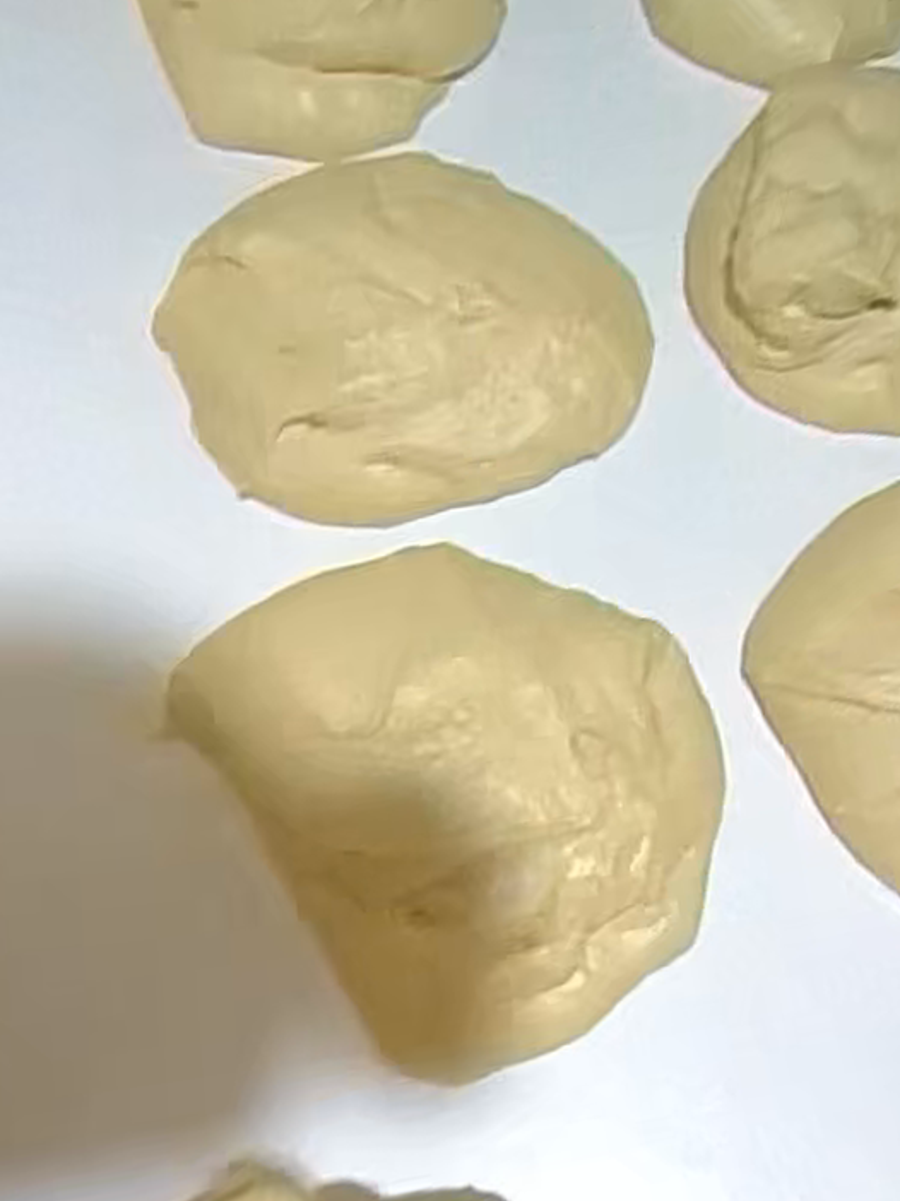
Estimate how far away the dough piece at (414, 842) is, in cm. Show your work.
Endpoints: (307, 578), (592, 1028)
Actual size: about 22.6 cm
Size in the image = sqrt((592 - 307)^2 + (1028 - 578)^2) = 533 px
Focal length: about 1270 px
Distance from the camera = focal length * actual size / size in the image = 1270 * 22.6 / 533 = 53.8 cm
